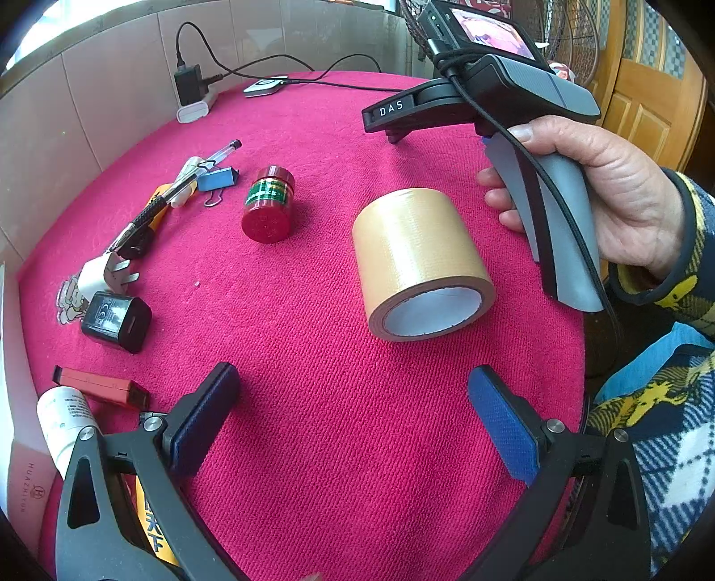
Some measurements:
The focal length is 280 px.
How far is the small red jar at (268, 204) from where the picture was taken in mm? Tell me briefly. The depth is 136 millimeters.
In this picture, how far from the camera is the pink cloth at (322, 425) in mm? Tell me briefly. About 99 millimeters from the camera.
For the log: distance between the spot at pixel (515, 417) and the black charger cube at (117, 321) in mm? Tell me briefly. It comes to 176 millimeters.
